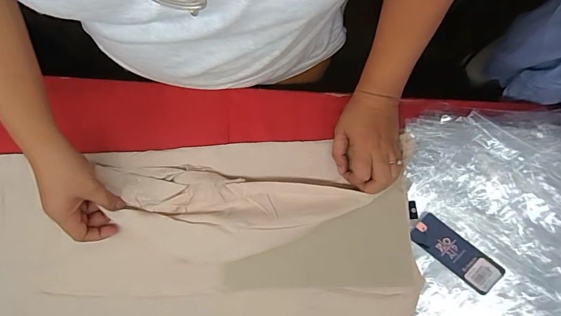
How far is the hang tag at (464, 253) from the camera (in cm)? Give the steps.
Edges: (415, 223), (495, 285)
Actual size ~ 13.7 cm
Apparent size = sqrt((495 - 415)**2 + (285 - 223)**2) = 101 px
Focal length ~ 360 px
Distance from the camera = focal length * actual size / apparent size = 360 * 13.7 / 101 = 48.8 cm
